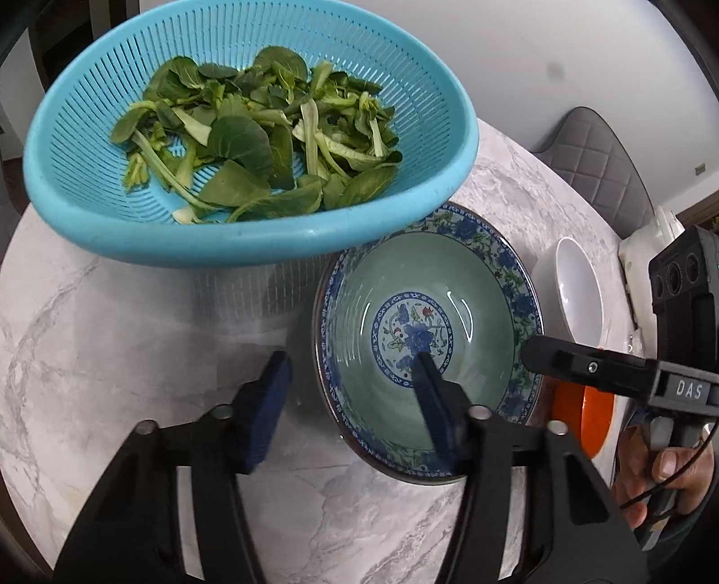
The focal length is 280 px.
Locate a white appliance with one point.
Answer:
(652, 238)

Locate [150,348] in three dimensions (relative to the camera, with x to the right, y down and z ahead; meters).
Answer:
(-0.113, 0.034, 0.124)

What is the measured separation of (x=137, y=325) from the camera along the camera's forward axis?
12.4 cm

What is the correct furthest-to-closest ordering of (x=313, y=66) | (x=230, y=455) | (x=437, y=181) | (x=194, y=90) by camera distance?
1. (x=313, y=66)
2. (x=194, y=90)
3. (x=437, y=181)
4. (x=230, y=455)

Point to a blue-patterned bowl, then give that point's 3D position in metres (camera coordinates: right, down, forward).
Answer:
(432, 341), at (0.055, 0.037, 0.179)

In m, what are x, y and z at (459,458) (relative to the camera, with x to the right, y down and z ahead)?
(0.036, 0.057, 0.074)

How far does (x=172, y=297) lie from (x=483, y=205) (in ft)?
0.90

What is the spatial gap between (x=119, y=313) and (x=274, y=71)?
0.695ft

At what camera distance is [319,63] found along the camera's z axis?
0.18 metres

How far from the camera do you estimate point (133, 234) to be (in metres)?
0.07

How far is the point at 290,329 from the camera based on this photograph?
155 millimetres

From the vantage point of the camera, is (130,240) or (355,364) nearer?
(130,240)

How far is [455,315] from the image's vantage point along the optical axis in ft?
0.61

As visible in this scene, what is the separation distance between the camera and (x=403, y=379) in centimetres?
16.6

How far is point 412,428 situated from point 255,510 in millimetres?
108

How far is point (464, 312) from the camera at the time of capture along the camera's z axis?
0.612 feet

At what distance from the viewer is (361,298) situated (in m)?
0.17

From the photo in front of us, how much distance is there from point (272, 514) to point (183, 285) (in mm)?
146

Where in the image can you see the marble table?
(113, 341)

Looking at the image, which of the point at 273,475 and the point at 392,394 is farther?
the point at 392,394
